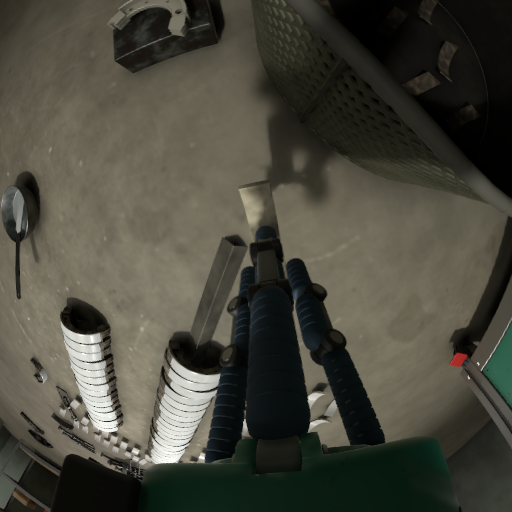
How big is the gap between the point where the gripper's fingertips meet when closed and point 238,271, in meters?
0.136

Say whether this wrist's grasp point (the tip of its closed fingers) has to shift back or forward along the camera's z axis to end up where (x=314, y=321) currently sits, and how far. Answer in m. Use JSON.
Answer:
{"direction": "back", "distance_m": 0.049}

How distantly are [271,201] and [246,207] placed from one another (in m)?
0.019

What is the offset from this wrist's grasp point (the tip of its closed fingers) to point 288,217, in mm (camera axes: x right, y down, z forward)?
(28, -55, 107)

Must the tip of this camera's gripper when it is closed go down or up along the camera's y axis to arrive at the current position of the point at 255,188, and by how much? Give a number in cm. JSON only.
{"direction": "up", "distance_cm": 5.5}

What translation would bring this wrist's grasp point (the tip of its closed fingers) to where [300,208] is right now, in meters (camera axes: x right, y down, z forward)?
(0.042, -0.066, 0.103)

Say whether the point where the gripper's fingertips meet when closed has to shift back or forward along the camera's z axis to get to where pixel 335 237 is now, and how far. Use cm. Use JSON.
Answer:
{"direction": "forward", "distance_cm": 11.3}

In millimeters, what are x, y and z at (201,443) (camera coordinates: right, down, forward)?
(-143, 492, 475)

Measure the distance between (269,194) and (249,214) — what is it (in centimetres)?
2.2

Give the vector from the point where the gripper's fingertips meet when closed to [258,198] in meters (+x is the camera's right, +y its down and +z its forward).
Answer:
(-0.010, -0.050, -0.008)

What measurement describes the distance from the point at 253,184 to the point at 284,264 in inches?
2.61

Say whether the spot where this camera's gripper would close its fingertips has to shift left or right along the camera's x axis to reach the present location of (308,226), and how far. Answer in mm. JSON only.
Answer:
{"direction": "right", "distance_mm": 53}

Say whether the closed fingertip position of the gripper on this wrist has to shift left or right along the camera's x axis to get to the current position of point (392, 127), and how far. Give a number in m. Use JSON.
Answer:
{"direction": "right", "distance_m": 0.067}

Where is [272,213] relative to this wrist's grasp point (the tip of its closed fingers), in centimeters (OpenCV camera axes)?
(0.1, -4.0, 0.1)

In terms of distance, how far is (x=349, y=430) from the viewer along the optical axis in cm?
7.9

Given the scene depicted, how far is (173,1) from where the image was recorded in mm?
138

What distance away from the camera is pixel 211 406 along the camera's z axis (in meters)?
0.408

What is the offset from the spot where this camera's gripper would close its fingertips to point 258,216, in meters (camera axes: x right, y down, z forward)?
(-0.010, -0.038, 0.002)

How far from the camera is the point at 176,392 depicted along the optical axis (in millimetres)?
328

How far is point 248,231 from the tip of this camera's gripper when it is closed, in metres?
0.122
